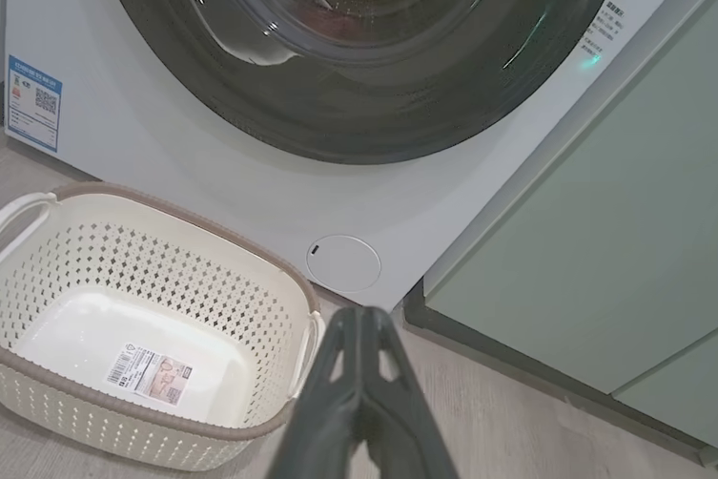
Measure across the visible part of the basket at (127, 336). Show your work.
Real size: about 25.1 cm
Endpoints: (82, 442), (181, 211)
Size in the image = sqrt((181 - 82)^2 + (442 - 211)^2) = 251 px
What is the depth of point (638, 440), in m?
0.967
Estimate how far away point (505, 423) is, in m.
0.790
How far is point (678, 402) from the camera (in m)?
0.854
